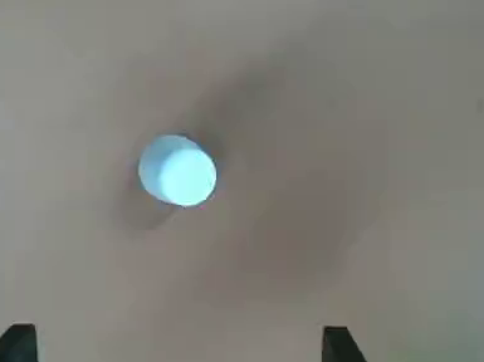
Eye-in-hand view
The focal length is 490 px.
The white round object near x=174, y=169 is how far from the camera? 46.9 cm.
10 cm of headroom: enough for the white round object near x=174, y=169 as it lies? Yes.
